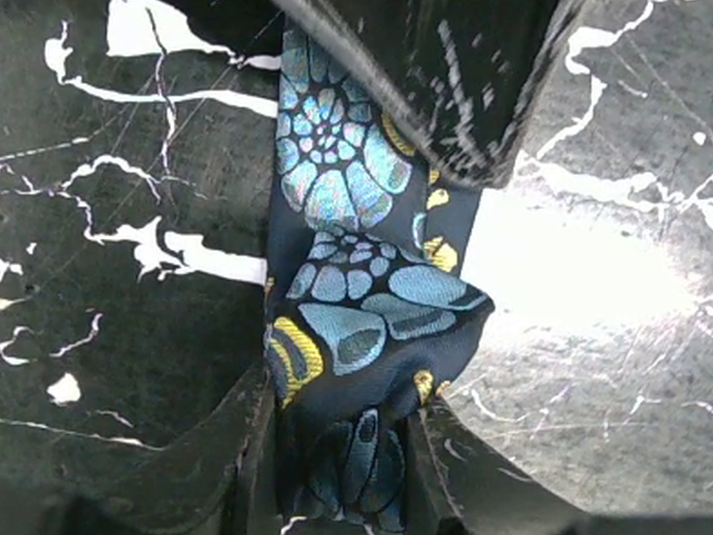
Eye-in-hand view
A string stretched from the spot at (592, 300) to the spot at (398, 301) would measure 5.8 centimeters.
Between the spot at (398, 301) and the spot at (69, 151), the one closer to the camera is the spot at (398, 301).
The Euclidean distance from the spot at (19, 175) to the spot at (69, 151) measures 1.2 centimeters.
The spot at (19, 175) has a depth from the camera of 15.2 centimeters.
